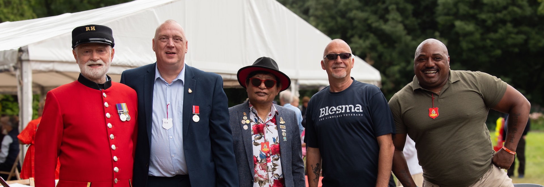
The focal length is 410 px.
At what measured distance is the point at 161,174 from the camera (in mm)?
2547

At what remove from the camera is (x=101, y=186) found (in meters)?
2.43

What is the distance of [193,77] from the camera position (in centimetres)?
272

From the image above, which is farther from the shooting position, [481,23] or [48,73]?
[481,23]

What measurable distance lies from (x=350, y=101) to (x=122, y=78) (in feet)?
5.13

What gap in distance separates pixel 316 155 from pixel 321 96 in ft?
1.46

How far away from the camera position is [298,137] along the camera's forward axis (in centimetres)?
310

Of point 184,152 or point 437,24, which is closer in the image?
point 184,152

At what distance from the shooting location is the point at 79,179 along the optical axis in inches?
93.7

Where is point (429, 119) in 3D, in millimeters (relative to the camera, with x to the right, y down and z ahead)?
(1137, 184, 2969)

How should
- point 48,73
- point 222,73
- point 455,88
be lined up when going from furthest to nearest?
point 48,73 → point 222,73 → point 455,88

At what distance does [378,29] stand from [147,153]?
24.5 m

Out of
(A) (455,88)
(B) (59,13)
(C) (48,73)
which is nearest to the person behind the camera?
(A) (455,88)

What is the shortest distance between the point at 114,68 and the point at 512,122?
4.47m

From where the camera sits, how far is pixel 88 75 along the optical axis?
2480 mm

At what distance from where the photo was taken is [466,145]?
2908mm

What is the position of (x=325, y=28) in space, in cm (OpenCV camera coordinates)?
(344, -420, 2659)

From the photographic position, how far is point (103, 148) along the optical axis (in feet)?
7.98

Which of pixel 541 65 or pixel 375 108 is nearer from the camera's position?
pixel 375 108

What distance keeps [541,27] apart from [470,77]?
25830 mm

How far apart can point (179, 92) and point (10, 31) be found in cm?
448

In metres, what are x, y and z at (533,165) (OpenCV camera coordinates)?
(7.15, 1.97, 11.26)

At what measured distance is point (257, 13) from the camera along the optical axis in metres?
7.13
